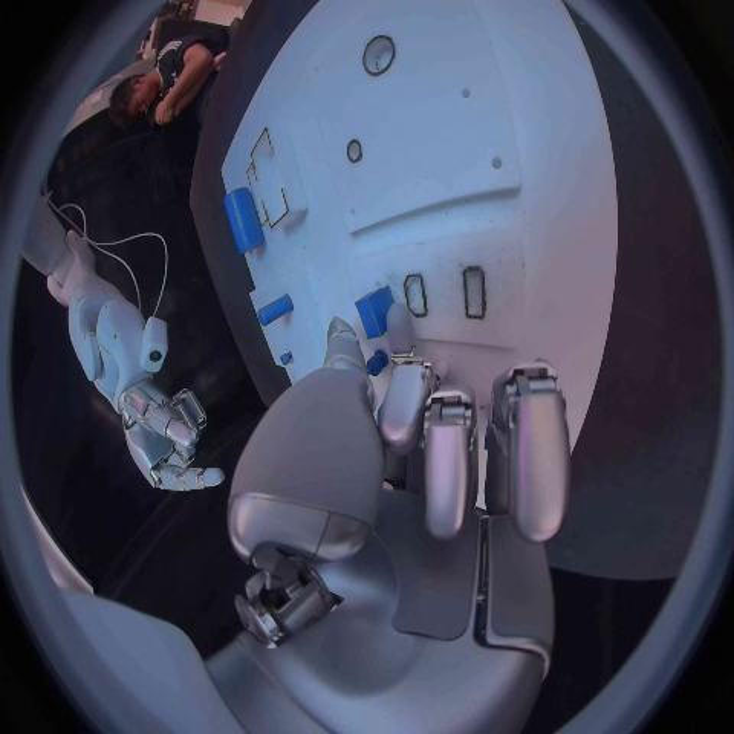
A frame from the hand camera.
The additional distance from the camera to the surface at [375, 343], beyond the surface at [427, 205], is 0.08m.
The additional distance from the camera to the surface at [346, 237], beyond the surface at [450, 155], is 0.07m.
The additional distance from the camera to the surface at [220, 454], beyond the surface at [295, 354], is 0.51m.
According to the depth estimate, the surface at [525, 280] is 0.09m from the camera.
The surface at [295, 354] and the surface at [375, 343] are 0.13m apart.
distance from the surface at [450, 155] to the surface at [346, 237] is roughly 0.09m
